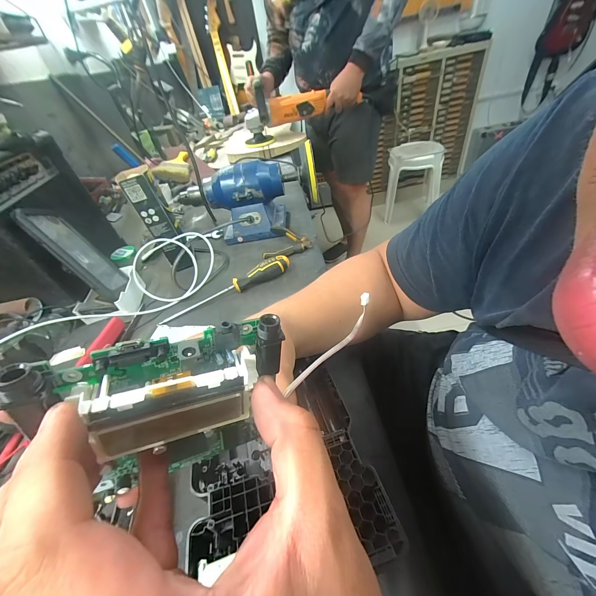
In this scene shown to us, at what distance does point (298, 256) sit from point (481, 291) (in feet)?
1.098

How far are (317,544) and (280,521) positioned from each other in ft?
0.046

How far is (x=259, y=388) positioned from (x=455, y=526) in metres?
0.335

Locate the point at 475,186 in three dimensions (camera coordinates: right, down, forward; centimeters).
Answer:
(16.1, -10.2, 24.5)

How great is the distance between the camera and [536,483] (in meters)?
0.228

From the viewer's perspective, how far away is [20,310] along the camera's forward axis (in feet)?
1.388

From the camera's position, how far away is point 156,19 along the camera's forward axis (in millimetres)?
1659

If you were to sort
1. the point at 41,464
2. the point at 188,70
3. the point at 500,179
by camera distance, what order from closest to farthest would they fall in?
the point at 41,464 < the point at 500,179 < the point at 188,70

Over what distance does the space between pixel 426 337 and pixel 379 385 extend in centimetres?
13.5

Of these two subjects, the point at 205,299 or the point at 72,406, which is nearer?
the point at 72,406

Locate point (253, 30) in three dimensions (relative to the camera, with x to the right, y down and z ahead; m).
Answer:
(-0.277, -1.680, 1.688)

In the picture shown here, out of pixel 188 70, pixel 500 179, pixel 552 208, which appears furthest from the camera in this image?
pixel 188 70

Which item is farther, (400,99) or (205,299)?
(400,99)

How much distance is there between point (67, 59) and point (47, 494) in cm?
111.4

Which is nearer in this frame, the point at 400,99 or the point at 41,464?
the point at 41,464

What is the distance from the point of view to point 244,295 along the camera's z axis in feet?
1.581

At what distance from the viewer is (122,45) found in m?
1.043

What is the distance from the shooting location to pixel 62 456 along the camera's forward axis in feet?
0.266

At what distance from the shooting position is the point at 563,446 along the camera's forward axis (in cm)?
18.1

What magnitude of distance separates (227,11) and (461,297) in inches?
93.05

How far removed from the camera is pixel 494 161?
0.757ft

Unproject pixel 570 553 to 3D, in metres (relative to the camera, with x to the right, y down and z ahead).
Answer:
(0.191, 0.179, 0.188)

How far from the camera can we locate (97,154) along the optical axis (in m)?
0.847
